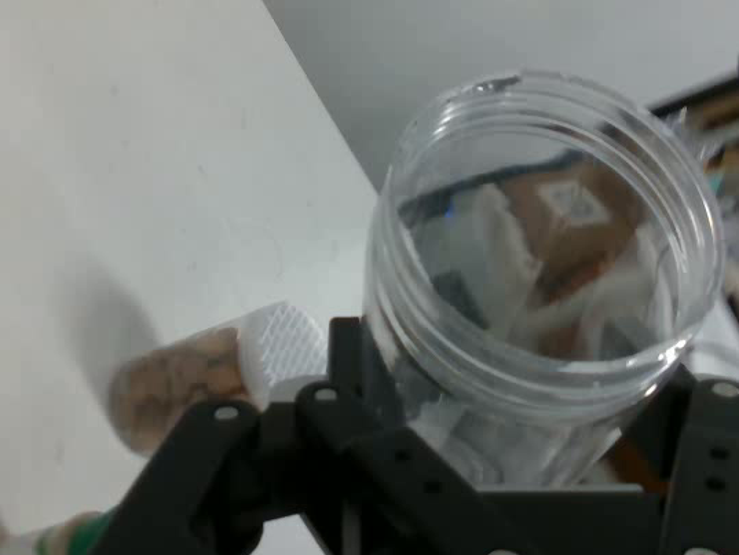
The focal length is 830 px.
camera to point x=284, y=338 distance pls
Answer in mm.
443
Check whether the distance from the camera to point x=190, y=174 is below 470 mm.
No
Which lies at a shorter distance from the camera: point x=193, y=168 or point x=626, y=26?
point x=193, y=168
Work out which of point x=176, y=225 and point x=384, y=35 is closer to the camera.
point x=176, y=225
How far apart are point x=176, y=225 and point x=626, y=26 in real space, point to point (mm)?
683
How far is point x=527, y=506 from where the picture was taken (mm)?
118
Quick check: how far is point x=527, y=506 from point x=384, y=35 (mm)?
997
